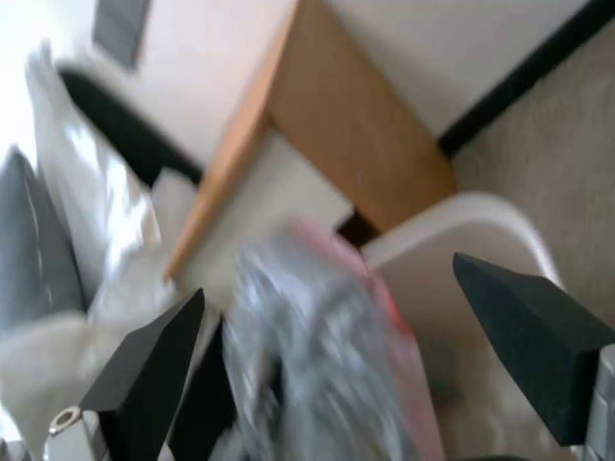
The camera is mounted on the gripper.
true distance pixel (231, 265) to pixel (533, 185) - 540 millimetres
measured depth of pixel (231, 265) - 548 millimetres
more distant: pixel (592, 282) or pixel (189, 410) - pixel (189, 410)
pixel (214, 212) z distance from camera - 451 millimetres
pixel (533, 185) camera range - 542 millimetres
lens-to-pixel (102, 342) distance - 503 millimetres
